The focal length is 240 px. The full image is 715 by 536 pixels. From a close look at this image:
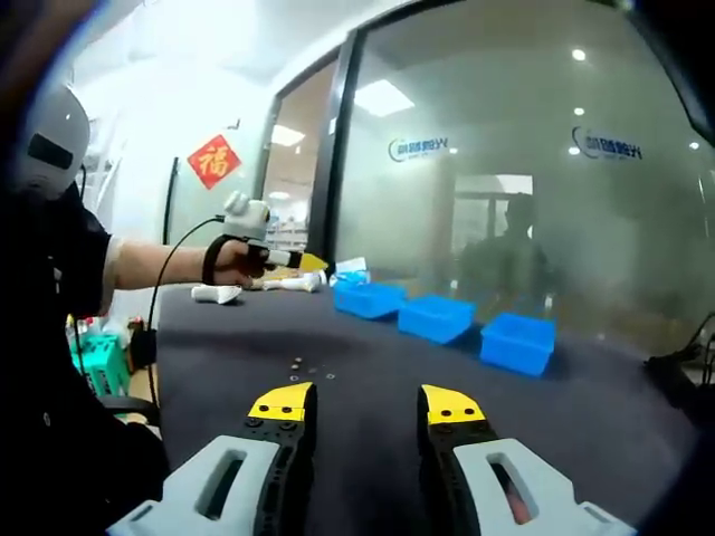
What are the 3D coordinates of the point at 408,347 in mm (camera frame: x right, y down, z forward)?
(67, 120, 376)

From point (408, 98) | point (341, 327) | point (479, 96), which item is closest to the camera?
point (341, 327)

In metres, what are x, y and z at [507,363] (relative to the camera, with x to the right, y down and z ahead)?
(0.209, 0.131, 0.293)

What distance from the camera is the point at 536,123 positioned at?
17.27 inches

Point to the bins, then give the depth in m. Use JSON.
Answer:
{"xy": [437, 316], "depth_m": 0.395}

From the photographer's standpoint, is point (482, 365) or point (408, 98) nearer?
point (482, 365)

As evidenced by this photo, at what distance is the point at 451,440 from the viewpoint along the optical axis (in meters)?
0.06

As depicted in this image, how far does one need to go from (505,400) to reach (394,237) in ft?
2.19

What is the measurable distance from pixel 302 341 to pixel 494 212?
0.58 m

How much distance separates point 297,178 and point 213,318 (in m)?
1.26

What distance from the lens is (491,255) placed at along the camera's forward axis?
0.59 m

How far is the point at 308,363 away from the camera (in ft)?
0.96

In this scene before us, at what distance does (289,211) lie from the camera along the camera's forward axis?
148.0 centimetres

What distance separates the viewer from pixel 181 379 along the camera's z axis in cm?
18.8

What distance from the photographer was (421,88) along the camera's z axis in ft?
2.23

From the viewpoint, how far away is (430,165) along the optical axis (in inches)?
27.55

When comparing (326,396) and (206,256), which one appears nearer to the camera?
(326,396)

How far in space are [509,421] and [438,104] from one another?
2.940 ft
